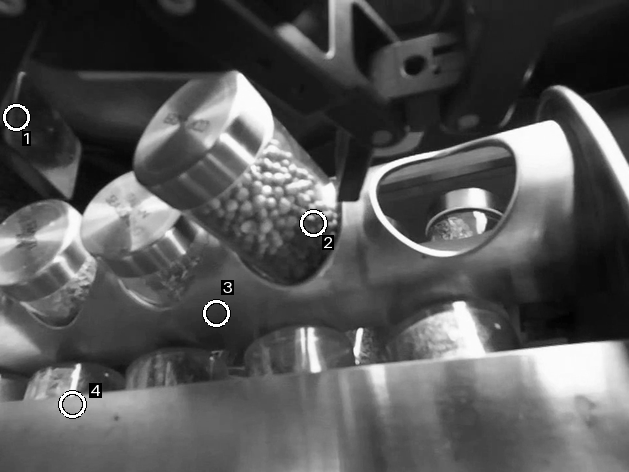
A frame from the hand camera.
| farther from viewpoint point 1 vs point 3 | point 3 |
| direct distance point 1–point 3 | 0.087 m |
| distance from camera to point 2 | 0.153 m |
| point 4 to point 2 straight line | 0.100 m |
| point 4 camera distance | 0.158 m |
